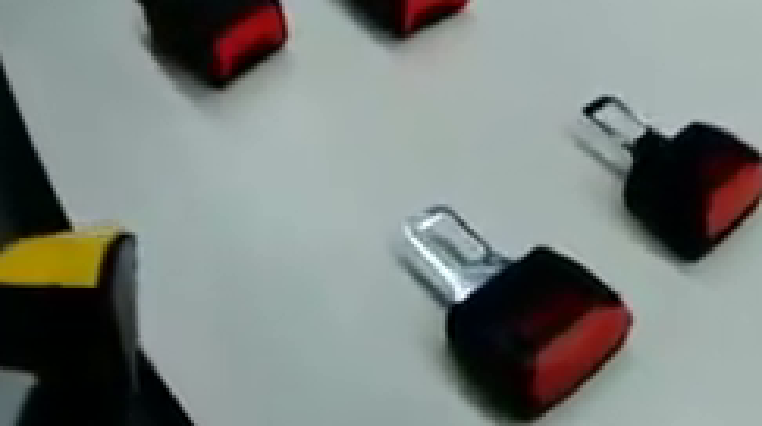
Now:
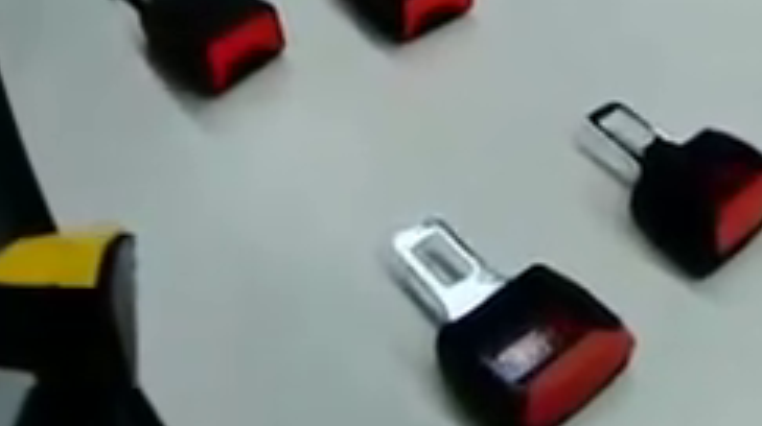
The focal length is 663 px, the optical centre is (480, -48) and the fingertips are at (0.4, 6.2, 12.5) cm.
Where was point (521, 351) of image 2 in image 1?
[527, 328]
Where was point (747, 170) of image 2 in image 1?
[734, 161]
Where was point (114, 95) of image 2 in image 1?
[121, 87]
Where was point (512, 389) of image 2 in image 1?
[519, 365]
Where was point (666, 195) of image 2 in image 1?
[657, 185]
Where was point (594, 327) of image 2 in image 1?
[595, 305]
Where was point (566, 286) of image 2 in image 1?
[568, 267]
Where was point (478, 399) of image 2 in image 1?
[486, 374]
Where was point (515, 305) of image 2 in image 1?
[520, 285]
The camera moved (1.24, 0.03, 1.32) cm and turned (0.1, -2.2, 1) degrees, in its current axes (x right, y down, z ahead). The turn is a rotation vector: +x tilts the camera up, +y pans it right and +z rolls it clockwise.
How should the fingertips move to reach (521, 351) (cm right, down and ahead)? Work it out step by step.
Same point in image 1: (527, 328)
Lens distortion: too large to triangulate
Estimated depth ~ 17.0 cm
Right of the camera ~ 1.2 cm
Down from the camera ~ 11.8 cm
Offset = (right, down, depth) - fingertips = (1.2, 11.8, 17.0) - (0.4, 6.2, 12.5) = (0.8, 5.6, 4.5) cm
If I closed now, would that point be between the fingertips? no
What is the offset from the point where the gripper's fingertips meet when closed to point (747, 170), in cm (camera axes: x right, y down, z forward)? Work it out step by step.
Same point in image 1: (734, 161)
Lens distortion: too large to triangulate
Estimated depth ~ 22.6 cm
Right of the camera ~ 10.1 cm
Down from the camera ~ 8.2 cm
Offset = (right, down, depth) - fingertips = (10.1, 8.2, 22.6) - (0.4, 6.2, 12.5) = (9.7, 2.0, 10.1) cm
If I closed now, would that point be between the fingertips? no
